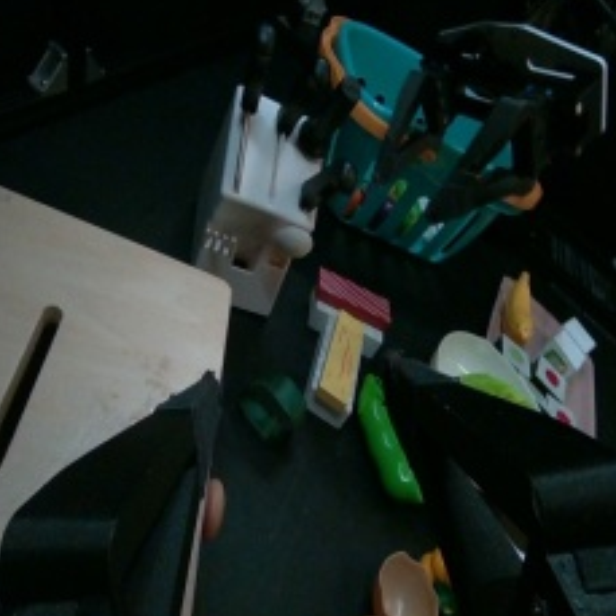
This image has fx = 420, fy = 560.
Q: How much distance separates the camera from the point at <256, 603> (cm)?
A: approx. 27.2 cm
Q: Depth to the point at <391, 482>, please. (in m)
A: approx. 0.336 m
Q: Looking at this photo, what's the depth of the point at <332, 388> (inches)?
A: approx. 13.5 in
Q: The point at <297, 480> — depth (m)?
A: approx. 0.328 m
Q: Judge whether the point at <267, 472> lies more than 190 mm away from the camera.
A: yes
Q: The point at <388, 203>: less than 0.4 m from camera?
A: no
